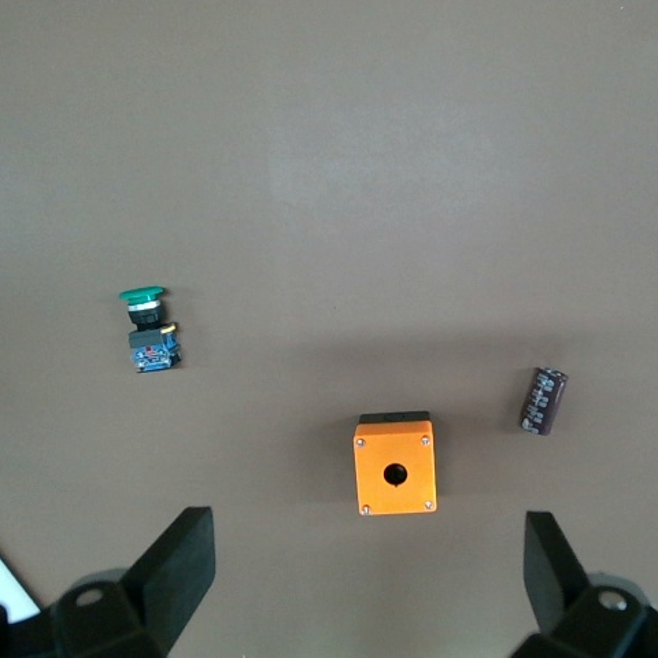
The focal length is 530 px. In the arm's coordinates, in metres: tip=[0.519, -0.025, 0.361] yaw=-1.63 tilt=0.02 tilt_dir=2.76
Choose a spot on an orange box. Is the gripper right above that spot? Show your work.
Orange box: pixel (395, 468)
Spot straight below the gripper: (397, 340)
Gap right in the image: about -0.003 m
Gap up in the image: about -0.117 m
Image right, in the arm's axes = (cos(yaw), sin(yaw)) = (cos(-1.63), sin(-1.63)) = (-0.059, -0.998)
Image up, in the arm's axes = (-sin(yaw), cos(yaw)) = (0.998, -0.059)
Move = gap right * image right + gap up * image up = -0.003 * (-0.059, -0.998) + (-0.117) * (0.998, -0.059) = (-0.117, 0.010) m
Goal = tip + move = (0.519, -0.025) + (-0.117, 0.010) = (0.402, -0.015) m
Length of the move = sqrt((-0.117)^2 + 0.010^2) = 0.117 m
Lined up (within 0.02 m)? 0.117 >= 0.02, so no
